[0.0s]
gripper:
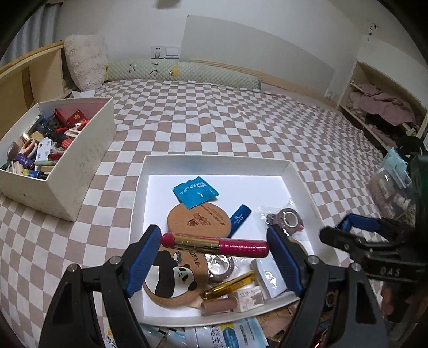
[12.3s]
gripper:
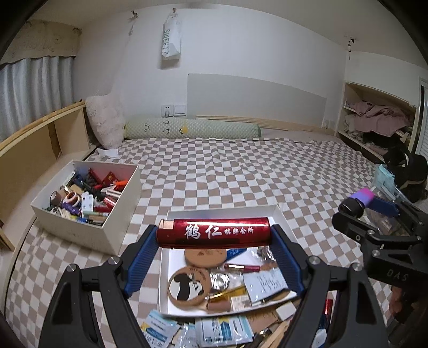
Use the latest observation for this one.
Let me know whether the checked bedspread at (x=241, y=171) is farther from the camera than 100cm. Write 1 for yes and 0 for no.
0
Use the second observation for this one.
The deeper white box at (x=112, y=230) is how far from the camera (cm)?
31.6cm
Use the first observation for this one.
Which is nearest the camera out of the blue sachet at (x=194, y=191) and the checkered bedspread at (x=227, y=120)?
the blue sachet
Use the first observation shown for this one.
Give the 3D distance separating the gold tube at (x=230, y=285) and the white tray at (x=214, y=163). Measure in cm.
22.3cm
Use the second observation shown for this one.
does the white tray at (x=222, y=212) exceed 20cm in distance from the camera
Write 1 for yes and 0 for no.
1
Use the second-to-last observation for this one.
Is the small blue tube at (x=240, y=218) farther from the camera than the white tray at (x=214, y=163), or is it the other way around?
the white tray
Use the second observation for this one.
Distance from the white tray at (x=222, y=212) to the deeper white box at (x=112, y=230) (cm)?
29.0cm
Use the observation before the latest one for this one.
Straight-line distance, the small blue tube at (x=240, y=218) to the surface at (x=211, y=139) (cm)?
23.3cm
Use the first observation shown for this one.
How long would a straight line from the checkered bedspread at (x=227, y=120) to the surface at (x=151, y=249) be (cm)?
48.5cm
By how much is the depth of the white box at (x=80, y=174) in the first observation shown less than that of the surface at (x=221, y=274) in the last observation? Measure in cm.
7.7cm
